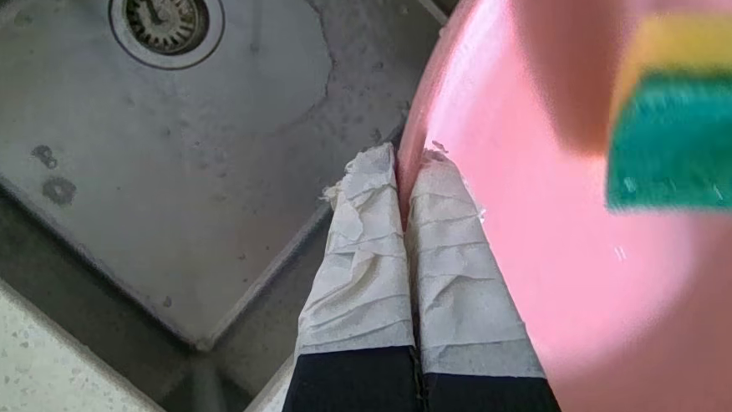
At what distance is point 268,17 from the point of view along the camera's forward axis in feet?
1.979

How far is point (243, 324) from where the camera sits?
554mm

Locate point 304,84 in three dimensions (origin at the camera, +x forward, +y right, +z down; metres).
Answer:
(0.606, -0.069, -0.135)

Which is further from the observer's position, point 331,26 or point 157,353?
point 331,26

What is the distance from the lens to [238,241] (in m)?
0.567

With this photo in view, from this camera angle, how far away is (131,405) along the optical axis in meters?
0.322

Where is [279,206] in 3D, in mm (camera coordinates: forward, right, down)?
(583, -93, 0)

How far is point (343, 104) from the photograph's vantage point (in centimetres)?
61.5

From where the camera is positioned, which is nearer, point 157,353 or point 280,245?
point 157,353

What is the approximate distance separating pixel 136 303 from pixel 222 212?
4.80 inches

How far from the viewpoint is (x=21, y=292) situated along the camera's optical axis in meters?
0.317

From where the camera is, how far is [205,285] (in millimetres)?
553

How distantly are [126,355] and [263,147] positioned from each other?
0.273 meters

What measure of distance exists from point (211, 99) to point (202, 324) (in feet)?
0.771

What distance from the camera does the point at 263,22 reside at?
1.974 feet

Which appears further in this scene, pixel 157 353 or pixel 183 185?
pixel 183 185

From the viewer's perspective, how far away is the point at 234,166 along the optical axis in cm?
57.5

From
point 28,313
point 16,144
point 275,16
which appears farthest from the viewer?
point 275,16

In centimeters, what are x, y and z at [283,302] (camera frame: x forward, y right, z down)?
(56.2, -8.5, 9.8)

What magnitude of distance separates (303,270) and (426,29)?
31.7cm

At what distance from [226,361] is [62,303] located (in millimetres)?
212

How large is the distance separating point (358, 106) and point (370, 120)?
0.82 inches

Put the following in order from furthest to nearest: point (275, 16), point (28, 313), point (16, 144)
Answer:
point (275, 16)
point (16, 144)
point (28, 313)
